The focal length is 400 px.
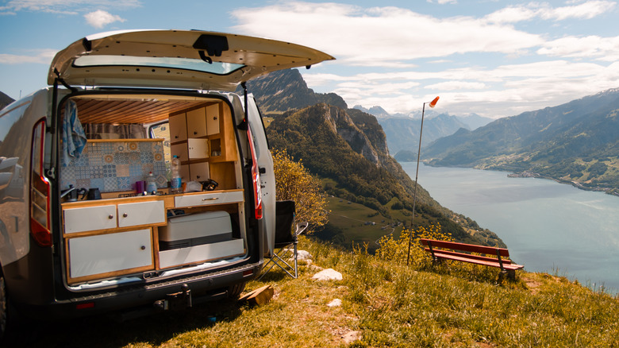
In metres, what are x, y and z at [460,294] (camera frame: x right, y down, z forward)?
(1.88, 1.50, 4.99)

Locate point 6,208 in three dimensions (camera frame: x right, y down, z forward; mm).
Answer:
(-2622, 299, 3465)

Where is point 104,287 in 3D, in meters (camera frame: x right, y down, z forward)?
(-1.80, 0.99, 3.51)

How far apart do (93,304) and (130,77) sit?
2.18 metres

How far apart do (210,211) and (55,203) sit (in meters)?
1.69

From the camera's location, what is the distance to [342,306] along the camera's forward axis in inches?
181

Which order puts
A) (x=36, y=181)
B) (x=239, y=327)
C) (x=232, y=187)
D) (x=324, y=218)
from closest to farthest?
(x=36, y=181) < (x=239, y=327) < (x=232, y=187) < (x=324, y=218)

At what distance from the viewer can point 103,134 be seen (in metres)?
5.53

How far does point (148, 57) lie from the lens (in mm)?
3951

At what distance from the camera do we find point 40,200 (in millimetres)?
3287

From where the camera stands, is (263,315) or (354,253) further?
(354,253)

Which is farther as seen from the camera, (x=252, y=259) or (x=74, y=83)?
(x=252, y=259)

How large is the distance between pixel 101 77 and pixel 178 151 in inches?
95.7

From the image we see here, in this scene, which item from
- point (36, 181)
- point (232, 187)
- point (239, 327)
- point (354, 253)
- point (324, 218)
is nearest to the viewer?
point (36, 181)

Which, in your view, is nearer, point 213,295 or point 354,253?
point 213,295

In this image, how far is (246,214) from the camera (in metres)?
4.51

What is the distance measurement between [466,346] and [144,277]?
306 centimetres

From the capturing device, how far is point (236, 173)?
15.5 feet

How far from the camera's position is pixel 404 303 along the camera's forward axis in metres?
4.60

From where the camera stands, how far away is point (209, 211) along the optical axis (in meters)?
4.72

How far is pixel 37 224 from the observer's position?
10.7 feet

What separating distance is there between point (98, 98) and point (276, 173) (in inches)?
736

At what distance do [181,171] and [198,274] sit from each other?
8.42ft
